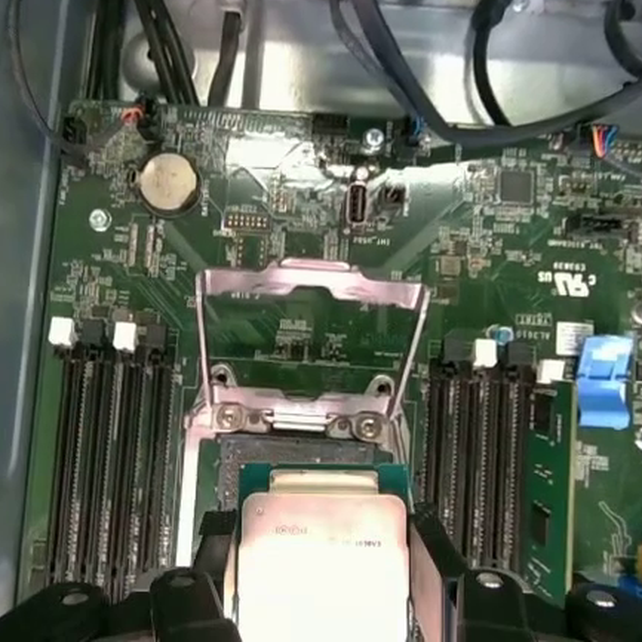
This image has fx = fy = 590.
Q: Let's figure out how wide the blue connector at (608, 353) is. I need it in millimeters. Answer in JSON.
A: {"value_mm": 17}
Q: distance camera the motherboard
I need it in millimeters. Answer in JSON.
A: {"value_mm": 154}
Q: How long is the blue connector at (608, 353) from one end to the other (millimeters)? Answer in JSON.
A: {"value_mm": 31}
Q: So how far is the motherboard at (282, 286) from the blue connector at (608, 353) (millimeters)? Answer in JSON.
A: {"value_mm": 119}
